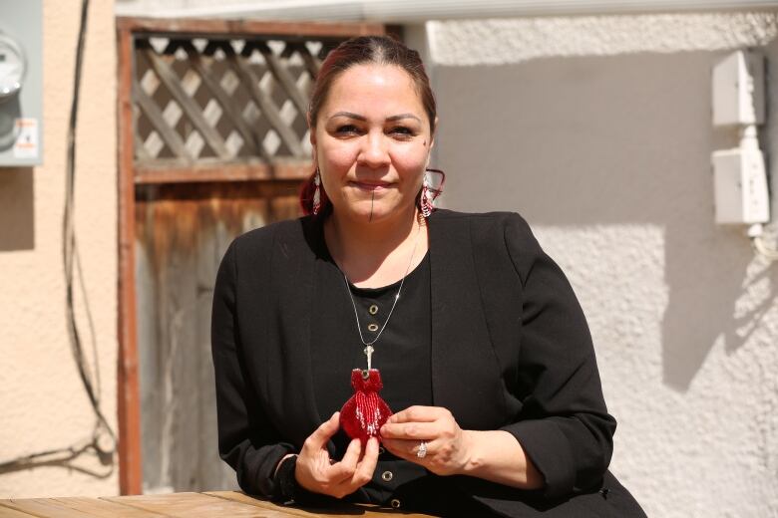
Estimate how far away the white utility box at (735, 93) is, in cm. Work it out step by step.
Opposite edges: (739, 49), (739, 125)
True size ≈ 25.4 cm
Size in the image = 125 − 49 = 76 px
Focal length ≈ 1310 px
Distance = focal length × true size / size in the image = 1310 × 25.4 / 76 = 437.8 cm
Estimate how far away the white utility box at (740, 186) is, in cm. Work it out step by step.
Opposite edges: (740, 147), (740, 224)
True size ≈ 25.7 cm
Size in the image = 224 − 147 = 77 px
Distance = focal length × true size / size in the image = 1310 × 25.7 / 77 = 437.2 cm
